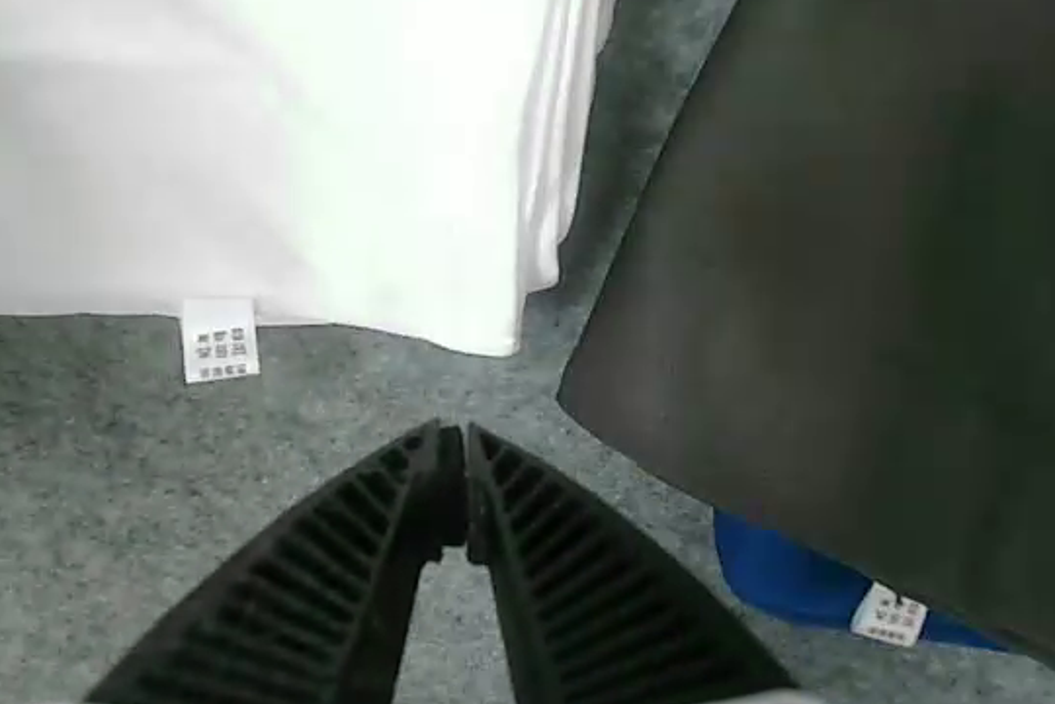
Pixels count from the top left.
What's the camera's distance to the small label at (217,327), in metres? Around 0.201 m.
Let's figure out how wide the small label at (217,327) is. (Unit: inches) My estimate is 0.7 in.
